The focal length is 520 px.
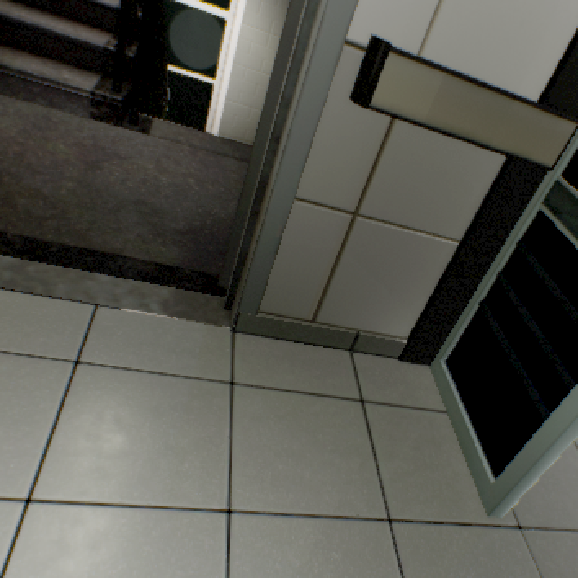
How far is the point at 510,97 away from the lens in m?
1.58

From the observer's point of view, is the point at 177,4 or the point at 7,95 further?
the point at 177,4

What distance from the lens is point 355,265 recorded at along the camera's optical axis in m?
1.97

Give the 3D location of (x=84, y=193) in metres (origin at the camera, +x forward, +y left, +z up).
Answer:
(2.61, 0.94, 0.44)

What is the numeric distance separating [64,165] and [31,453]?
172 cm

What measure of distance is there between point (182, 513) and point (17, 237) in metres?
1.36

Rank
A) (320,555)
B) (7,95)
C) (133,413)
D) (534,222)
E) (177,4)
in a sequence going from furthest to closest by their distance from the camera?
1. (177,4)
2. (7,95)
3. (534,222)
4. (133,413)
5. (320,555)

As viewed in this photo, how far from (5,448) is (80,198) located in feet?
4.60

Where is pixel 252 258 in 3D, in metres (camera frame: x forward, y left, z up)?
(1.91, 0.12, 0.10)

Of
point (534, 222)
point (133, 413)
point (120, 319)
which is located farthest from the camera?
point (120, 319)

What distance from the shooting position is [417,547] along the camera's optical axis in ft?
4.97

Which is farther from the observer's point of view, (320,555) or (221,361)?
(221,361)

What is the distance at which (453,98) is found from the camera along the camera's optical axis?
5.17 feet

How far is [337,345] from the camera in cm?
218

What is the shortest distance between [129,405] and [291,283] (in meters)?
0.71

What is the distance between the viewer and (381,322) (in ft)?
7.03

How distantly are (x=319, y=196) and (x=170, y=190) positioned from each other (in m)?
1.32

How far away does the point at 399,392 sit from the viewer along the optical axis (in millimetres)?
2073

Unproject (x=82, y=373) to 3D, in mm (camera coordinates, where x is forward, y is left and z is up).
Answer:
(1736, 646, -274)

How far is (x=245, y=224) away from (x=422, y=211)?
2.16 ft

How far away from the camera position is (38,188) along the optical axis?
8.32ft

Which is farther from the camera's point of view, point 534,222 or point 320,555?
point 534,222

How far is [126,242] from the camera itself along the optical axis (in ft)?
7.84
